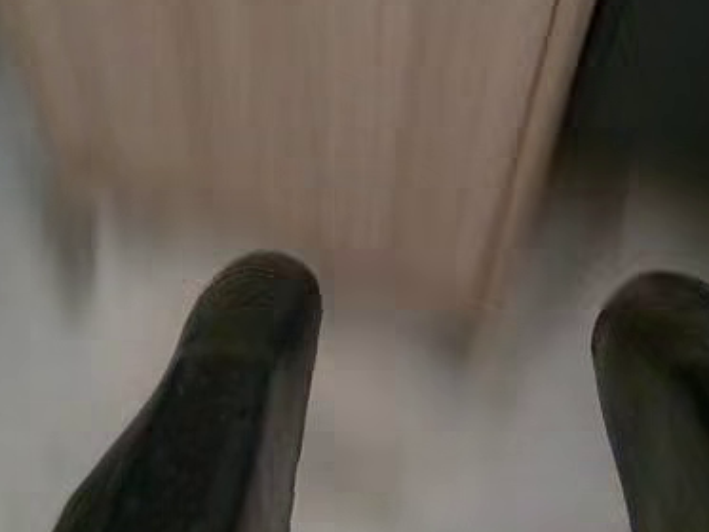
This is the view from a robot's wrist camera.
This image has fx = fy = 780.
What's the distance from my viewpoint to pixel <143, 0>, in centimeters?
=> around 71.8 centimeters
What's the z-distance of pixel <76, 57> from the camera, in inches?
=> around 32.1 inches
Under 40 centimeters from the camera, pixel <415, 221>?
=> no
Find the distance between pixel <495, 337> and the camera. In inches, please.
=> around 36.7 inches
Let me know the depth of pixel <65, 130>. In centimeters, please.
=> around 90.8 centimeters
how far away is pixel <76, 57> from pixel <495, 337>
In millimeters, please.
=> around 560 millimeters
